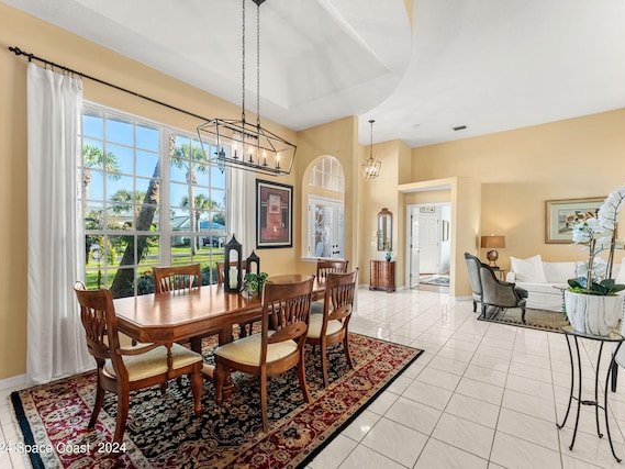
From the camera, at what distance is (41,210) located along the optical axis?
2.57 meters

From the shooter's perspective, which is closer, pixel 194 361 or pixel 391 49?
pixel 194 361

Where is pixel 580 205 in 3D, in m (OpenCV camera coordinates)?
(5.25, -0.56, 5.27)

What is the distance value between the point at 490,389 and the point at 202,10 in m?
4.59

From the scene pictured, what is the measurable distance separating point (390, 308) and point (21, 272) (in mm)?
4782

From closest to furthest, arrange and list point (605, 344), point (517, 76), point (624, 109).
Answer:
point (605, 344), point (517, 76), point (624, 109)

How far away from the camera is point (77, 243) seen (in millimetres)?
2742

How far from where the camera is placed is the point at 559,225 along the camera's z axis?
17.9 feet

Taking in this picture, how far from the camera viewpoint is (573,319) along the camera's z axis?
1628 millimetres

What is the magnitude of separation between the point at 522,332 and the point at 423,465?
3.19m

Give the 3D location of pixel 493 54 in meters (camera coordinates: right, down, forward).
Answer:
(2.32, -2.29, 3.48)

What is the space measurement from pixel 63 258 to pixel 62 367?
987mm

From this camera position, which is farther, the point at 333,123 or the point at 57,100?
the point at 333,123

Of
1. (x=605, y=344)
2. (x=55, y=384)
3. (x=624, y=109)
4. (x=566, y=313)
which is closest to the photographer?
(x=566, y=313)

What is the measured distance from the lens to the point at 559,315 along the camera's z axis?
458 centimetres

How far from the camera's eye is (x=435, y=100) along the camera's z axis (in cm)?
470

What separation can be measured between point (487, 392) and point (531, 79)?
14.4ft

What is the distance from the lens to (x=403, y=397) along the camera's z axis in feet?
7.48

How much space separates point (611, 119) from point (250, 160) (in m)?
6.73

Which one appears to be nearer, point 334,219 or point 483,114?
point 483,114

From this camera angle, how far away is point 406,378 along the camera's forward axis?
2.57 metres

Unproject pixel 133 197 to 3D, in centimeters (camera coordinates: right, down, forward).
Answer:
(-203, -42, 327)

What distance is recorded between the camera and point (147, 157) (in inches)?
133
